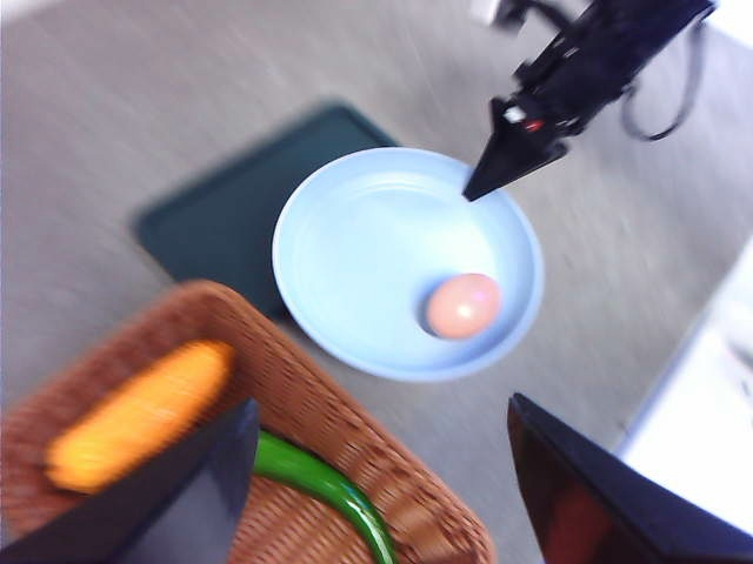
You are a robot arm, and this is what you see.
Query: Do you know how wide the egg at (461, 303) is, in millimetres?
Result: 63
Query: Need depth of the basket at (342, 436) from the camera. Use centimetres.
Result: 38.0
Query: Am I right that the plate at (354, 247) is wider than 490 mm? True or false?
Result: False
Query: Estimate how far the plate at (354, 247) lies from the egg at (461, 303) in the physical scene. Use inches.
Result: 4.2
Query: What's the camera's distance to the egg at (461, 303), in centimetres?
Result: 43.2
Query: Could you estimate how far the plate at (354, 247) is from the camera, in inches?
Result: 18.2
